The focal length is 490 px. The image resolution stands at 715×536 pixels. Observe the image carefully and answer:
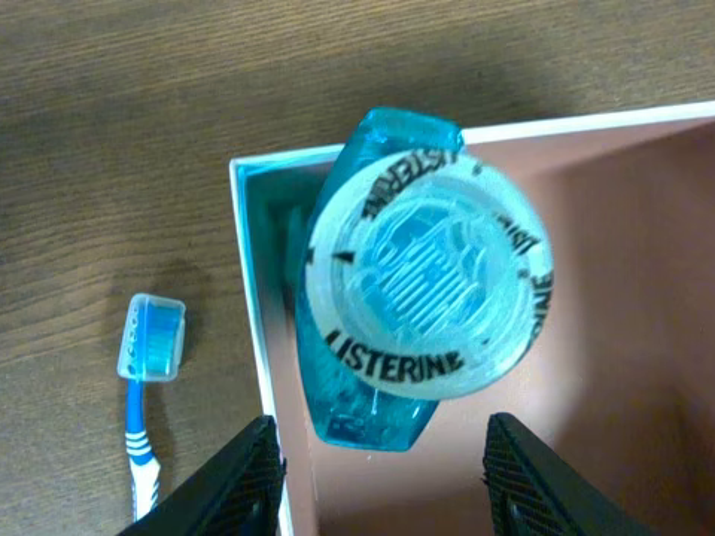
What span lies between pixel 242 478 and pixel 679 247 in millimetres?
224

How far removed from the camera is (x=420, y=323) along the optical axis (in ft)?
0.268

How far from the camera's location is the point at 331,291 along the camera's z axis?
83 millimetres

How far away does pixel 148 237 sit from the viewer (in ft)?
0.750

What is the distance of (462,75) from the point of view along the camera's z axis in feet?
0.786

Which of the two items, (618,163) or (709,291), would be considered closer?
(709,291)

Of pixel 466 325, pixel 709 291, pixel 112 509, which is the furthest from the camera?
pixel 112 509

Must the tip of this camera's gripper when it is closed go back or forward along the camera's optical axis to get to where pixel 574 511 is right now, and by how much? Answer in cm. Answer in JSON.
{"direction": "back", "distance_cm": 3.8}

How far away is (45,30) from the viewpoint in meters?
0.231

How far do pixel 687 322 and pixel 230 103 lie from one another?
24.0cm

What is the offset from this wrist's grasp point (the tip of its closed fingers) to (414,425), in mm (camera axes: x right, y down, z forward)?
(8, 3, 17)

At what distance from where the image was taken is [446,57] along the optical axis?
0.240 metres

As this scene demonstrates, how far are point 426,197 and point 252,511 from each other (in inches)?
2.31

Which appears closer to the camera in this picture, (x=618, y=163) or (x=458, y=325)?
(x=458, y=325)

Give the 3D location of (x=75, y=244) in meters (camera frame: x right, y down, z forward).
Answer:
(-0.128, -0.011, 0.227)

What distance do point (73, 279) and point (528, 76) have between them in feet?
0.786

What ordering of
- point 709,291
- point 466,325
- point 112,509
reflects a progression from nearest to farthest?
point 466,325
point 709,291
point 112,509

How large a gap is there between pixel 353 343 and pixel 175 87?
19.7 cm

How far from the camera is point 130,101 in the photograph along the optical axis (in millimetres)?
231

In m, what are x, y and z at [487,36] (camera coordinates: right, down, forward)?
(0.067, -0.118, 0.242)

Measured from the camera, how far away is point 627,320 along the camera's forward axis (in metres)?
0.239

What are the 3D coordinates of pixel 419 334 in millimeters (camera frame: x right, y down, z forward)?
(11, 11, 82)

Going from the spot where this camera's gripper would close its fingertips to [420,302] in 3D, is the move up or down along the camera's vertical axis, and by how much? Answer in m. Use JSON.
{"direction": "up", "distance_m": 0.028}

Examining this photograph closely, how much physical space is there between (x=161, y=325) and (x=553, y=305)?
187 mm

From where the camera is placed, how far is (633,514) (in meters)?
0.234

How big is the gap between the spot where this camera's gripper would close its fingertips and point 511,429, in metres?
0.026
